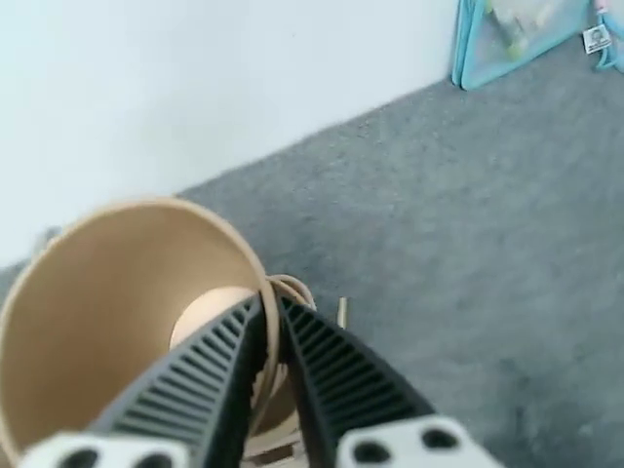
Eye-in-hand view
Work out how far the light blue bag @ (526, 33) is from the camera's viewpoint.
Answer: 0.484 m
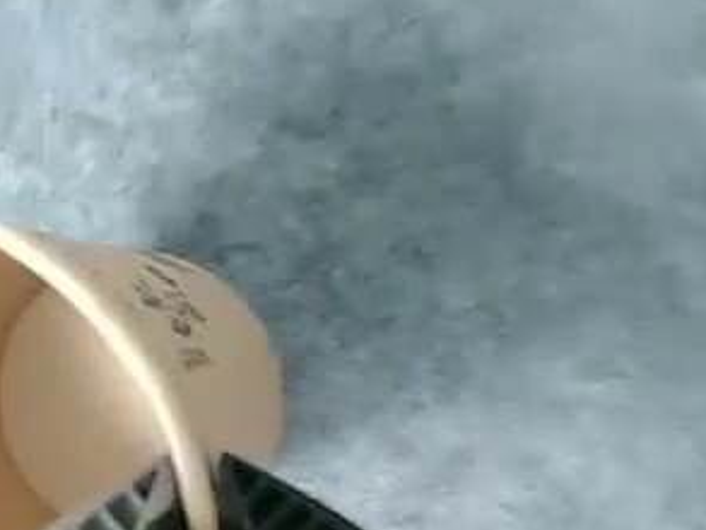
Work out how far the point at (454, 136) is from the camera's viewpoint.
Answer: 0.187 m
